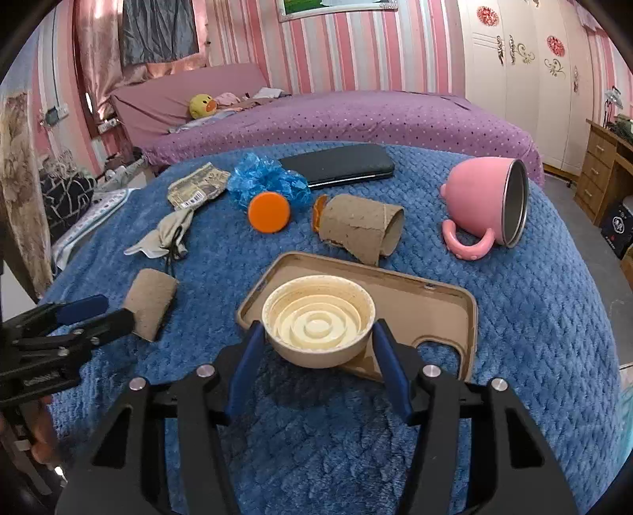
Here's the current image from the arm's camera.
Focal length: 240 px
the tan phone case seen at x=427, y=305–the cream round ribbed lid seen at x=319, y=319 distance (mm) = 72
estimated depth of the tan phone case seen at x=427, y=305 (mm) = 144
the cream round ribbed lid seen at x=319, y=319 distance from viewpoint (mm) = 127
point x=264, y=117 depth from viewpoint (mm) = 1005
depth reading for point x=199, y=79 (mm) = 1538
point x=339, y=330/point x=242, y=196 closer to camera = point x=339, y=330
